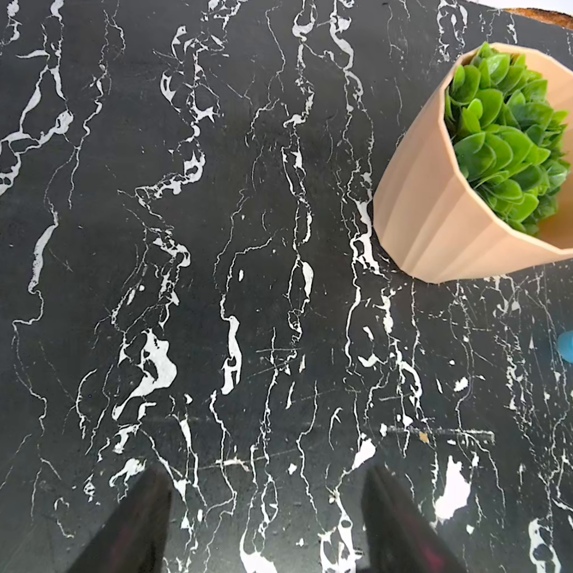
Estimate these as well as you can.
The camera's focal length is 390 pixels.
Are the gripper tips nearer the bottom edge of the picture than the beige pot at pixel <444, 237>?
Yes.
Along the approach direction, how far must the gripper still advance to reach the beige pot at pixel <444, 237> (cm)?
16.4 centimetres from the fingertips.
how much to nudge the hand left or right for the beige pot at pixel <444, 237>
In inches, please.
Just about 4.4 inches right.
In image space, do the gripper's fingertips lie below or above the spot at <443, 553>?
The gripper's fingertips appear above the spot at <443, 553> in the image.
